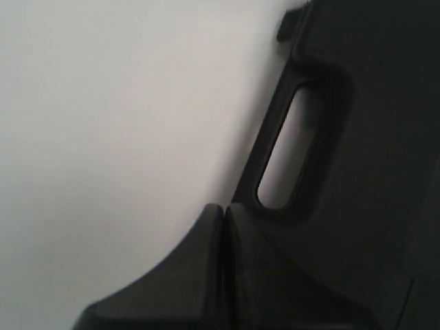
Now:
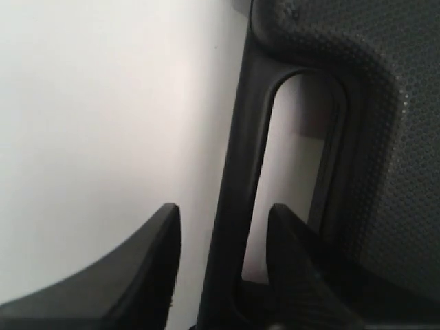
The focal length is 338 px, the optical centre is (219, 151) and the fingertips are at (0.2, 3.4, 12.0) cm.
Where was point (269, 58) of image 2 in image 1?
[296, 72]
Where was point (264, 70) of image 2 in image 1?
[291, 79]
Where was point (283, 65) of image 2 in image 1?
[302, 76]
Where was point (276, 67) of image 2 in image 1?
[298, 77]
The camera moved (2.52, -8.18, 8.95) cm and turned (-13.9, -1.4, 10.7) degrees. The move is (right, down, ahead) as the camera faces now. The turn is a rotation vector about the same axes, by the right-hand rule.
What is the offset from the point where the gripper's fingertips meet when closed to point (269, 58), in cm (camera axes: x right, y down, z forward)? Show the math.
Same point in image 1: (296, 72)
Lens distortion: small
Without the rotation = (296, 72) rotated by (13.9, 1.4, -10.7) degrees = (287, -38)
Parallax in y = -38 - 58 = -96 px
Pixels from centre = -38 - 151 = -189 px
Depth = (focal length × move down - pixels from centre × move ahead) / parallax = (338 × (-8.18) - (-189) × 8.95) / (-96) = (-2764.84 - (-1691.55)) / (-96) = -1073.29 / (-96) = 11.2 cm
Right of the camera = (x - centre x) × depth / focal length = (269 - 219) × 11.2 / 338 = 1.7 cm
Down from the camera = (y - centre y) × depth / focal length = (58 - 151) × 11.2 / 338 = -3.1 cm
Offset = (right, down, depth) - fingertips = (1.7, -3.1, 11.2) - (0.2, 3.4, 12.0) = (1.5, -6.5, -0.8) cm
Between the fingers? no
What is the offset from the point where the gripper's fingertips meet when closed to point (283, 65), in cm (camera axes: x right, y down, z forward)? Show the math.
Same point in image 1: (302, 76)
Lens distortion: small
Without the rotation = (302, 76) rotated by (13.9, 1.4, -10.7) degrees = (294, -34)
Parallax in y = -34 - 65 = -99 px
Pixels from centre = -34 - 151 = -185 px
Depth = (focal length × move down - pixels from centre × move ahead) / parallax = (338 × (-8.18) - (-185) × 8.95) / (-99) = (-2764.84 - (-1655.75)) / (-99) = -1109.09 / (-99) = 11.2 cm
Right of the camera = (x - centre x) × depth / focal length = (283 - 219) × 11.2 / 338 = 2.1 cm
Down from the camera = (y - centre y) × depth / focal length = (65 - 151) × 11.2 / 338 = -2.8 cm
Offset = (right, down, depth) - fingertips = (2.1, -2.8, 11.2) - (0.2, 3.4, 12.0) = (1.9, -6.2, -0.8) cm
Between the fingers? no
